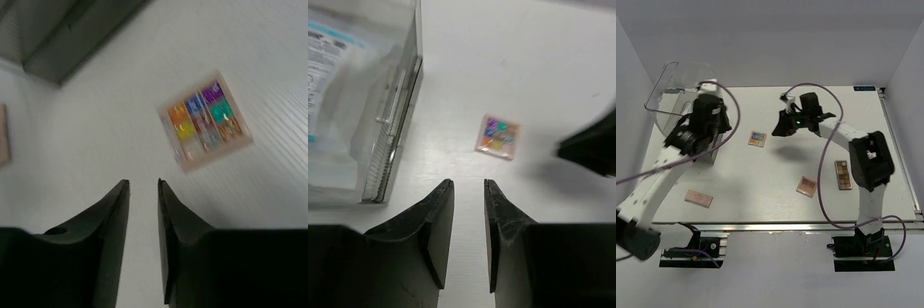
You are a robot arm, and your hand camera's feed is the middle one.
Jaw opening for the square palette near (497, 136) in cm? Just the number. 7.1
Camera-to-white-blue packet near (310, 64) range in cm? Just the number. 24.0
Using depth, how far is the white-blue packet near (310, 64) from the square palette near (497, 136) in cm? Just the number. 30.5
